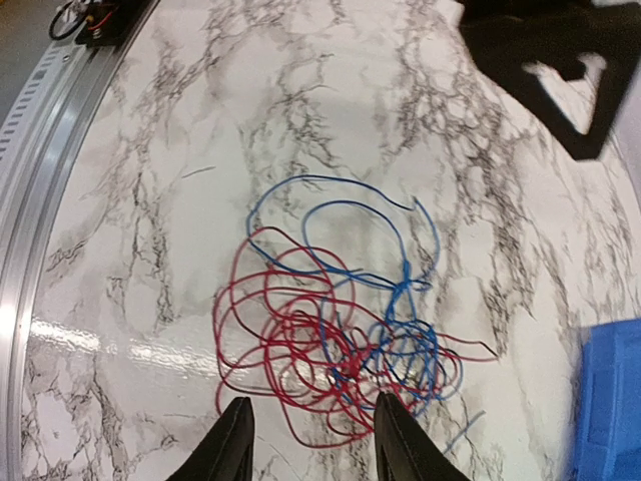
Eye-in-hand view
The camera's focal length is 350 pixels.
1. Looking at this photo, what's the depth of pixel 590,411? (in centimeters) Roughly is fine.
Pixel 590,411 sits about 21cm away.
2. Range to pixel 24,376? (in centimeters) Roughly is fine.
Approximately 19cm.
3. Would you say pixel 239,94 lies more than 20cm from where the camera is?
yep
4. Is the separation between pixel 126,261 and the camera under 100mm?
nope
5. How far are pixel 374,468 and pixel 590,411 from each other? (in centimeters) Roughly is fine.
Approximately 20cm.
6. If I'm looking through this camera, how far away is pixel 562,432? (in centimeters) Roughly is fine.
Depth: 23cm.
